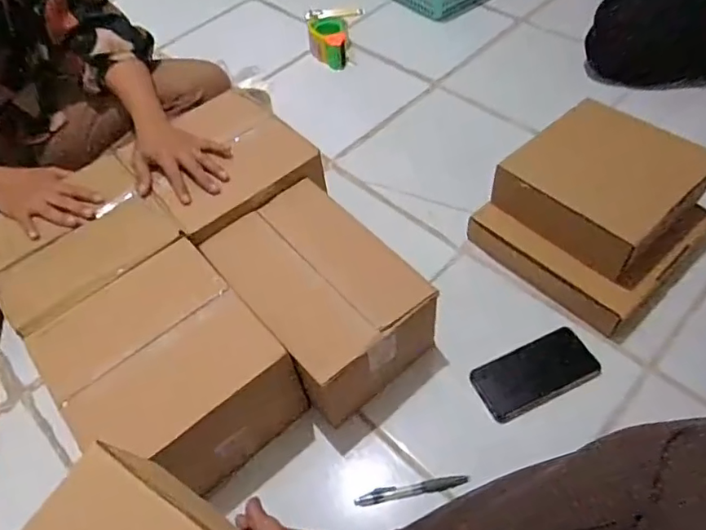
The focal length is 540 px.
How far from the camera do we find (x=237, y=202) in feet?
2.45

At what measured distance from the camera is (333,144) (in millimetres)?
1223

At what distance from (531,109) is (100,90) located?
2.998 feet

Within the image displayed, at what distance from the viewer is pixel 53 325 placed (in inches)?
24.55

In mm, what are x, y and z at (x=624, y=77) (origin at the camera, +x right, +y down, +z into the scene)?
(560, -388, 1116)

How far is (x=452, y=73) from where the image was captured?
1317mm

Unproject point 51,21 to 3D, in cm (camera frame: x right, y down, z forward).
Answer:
(-46.1, -37.2, 82.7)

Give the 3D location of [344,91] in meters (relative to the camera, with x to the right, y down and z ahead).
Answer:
(-0.019, -0.377, 1.177)

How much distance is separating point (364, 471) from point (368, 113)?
0.78 meters

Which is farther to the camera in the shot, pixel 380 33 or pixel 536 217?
pixel 380 33

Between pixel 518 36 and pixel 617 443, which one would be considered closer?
pixel 617 443

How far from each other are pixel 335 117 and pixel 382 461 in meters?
0.78

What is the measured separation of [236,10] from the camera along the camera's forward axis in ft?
4.53

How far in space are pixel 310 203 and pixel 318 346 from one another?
0.21 m

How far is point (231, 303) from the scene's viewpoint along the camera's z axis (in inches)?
25.92

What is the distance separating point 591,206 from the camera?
0.70 metres

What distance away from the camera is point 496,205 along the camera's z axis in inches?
32.54

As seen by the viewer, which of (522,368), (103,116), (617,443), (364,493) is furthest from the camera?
(103,116)

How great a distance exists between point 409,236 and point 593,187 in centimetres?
30.3

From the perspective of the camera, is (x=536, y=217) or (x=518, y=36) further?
(x=518, y=36)

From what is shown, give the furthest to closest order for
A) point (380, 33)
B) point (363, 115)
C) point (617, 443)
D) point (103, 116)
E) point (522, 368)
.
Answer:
1. point (380, 33)
2. point (363, 115)
3. point (103, 116)
4. point (522, 368)
5. point (617, 443)

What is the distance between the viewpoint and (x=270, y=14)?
54.15 inches

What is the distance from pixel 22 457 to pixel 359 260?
528 millimetres
